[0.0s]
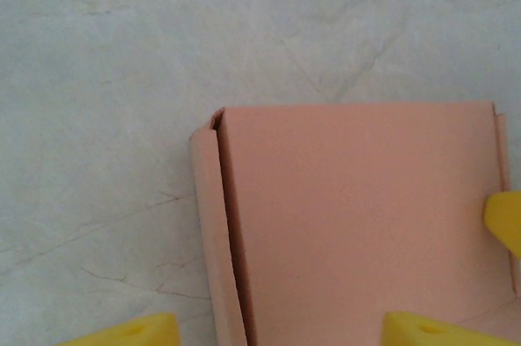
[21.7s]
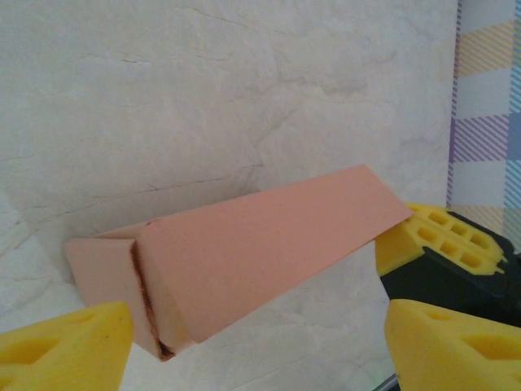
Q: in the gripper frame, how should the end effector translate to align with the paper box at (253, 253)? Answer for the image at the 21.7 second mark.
0.2cm left and 0.4cm up should do it.
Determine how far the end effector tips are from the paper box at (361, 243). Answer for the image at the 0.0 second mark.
Looks like 6.0cm.
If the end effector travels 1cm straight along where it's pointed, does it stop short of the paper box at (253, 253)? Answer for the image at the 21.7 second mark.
yes
